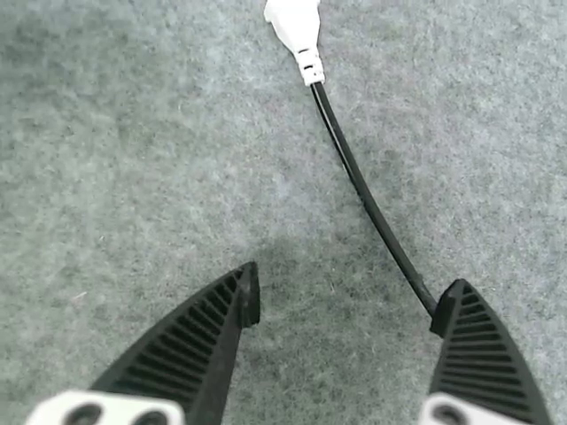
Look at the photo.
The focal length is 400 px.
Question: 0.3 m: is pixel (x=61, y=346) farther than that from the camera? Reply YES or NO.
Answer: NO

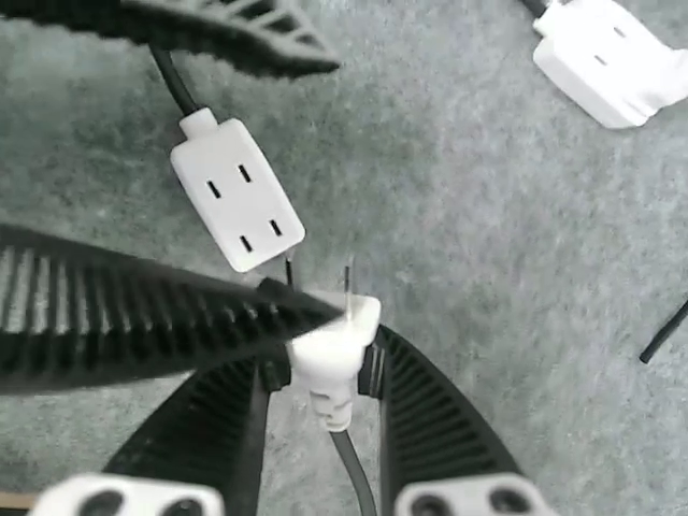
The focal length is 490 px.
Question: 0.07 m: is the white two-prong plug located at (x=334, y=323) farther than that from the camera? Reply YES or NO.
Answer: YES

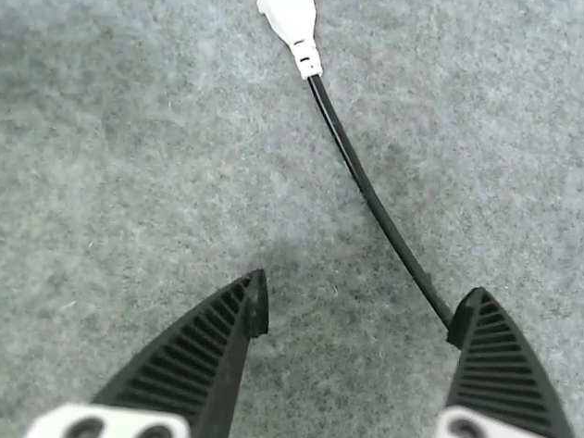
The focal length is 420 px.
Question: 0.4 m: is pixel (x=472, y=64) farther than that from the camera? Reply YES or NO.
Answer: NO

